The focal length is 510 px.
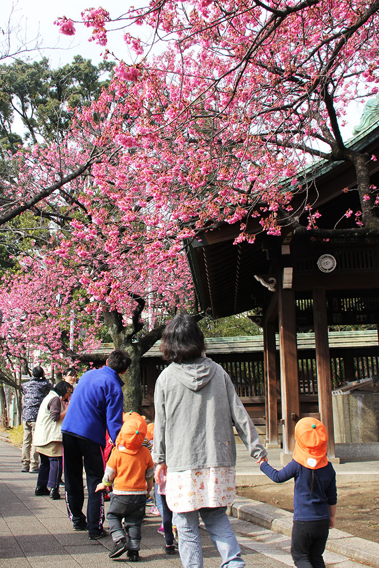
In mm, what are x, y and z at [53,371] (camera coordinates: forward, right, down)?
(19766, -5222, 3354)

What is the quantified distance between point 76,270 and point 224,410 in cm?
1450

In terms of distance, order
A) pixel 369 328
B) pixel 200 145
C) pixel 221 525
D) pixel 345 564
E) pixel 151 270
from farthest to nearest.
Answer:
pixel 369 328
pixel 151 270
pixel 200 145
pixel 345 564
pixel 221 525

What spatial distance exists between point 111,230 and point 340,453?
6079 mm

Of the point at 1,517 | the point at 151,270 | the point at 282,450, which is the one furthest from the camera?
the point at 151,270

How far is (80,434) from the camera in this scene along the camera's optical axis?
4.69m

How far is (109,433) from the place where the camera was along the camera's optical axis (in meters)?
4.57

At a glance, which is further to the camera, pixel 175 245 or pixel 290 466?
pixel 175 245

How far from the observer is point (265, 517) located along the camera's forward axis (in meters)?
5.27

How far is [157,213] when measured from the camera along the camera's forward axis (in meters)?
9.41

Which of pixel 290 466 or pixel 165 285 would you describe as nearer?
pixel 290 466

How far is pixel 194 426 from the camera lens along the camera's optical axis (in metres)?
2.96

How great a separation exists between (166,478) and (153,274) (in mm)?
12675

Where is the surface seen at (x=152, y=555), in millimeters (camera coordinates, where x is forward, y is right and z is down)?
(4230, -304, 2238)

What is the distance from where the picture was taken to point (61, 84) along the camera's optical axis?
80.3 ft

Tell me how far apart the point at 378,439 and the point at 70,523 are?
7.08 metres

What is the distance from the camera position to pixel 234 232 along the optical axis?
7.41 metres

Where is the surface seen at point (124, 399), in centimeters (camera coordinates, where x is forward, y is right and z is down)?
(1368, -172, 308)

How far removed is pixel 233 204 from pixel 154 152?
208cm

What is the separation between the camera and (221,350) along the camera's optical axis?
15.9 m

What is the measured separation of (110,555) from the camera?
403 centimetres

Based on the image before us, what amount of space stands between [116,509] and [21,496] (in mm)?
3404

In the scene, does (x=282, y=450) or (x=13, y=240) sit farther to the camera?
(x=13, y=240)
